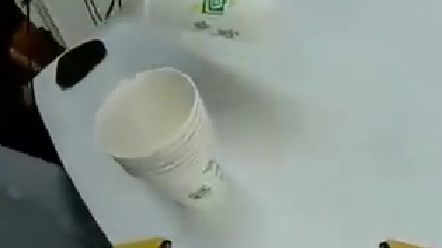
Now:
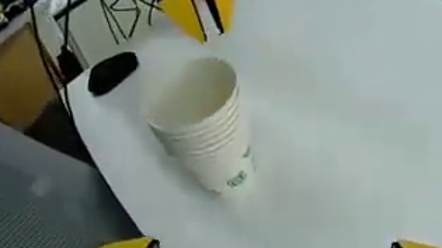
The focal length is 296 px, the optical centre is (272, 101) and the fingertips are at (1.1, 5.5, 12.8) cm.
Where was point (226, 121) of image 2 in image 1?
[184, 141]
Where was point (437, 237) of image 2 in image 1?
[421, 242]
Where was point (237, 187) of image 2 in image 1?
[201, 199]
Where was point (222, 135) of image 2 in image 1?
[180, 155]
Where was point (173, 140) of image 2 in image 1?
[129, 162]
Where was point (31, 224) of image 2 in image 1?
out of view
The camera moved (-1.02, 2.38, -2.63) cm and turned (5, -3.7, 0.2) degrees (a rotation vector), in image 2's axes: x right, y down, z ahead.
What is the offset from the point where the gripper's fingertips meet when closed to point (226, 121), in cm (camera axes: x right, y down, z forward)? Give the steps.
In image 1: (184, 141)
Lens distortion: small
Without the rotation = (184, 141) rotated by (-5, 3.7, -0.2) degrees = (203, 167)
Disparity in y = 167 - 121 = 46 px
Pixels from centre = 167 - 101 = 66 px
Depth = (focal length * move down - pixels from centre * move ahead) / disparity = (296 * 2.38 - 66 * (-2.63)) / 46 = (704.48 - (-173.58)) / 46 = 878.06 / 46 = 19.1 cm
Right of the camera = (x - centre x) * depth / focal length = (226 - 272) * 19.1 / 296 = -3.0 cm
Down from the camera = (y - centre y) * depth / focal length = (121 - 101) * 19.1 / 296 = 1.3 cm
Offset = (right, down, depth) - fingertips = (-3.0, 1.3, 19.1) - (1.1, 5.5, 12.8) = (-4.1, -4.2, 6.3) cm
Between the fingers? no
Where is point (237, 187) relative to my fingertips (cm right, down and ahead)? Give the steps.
In image 1: (201, 199)
Lens distortion: too large to triangulate
Estimated depth ~ 25.0 cm
Right of the camera ~ -3.0 cm
Down from the camera ~ 7.5 cm
Offset = (right, down, depth) - fingertips = (-3.0, 7.5, 25.0) - (1.1, 5.5, 12.8) = (-4.1, 2.0, 12.2) cm
Between the fingers? no
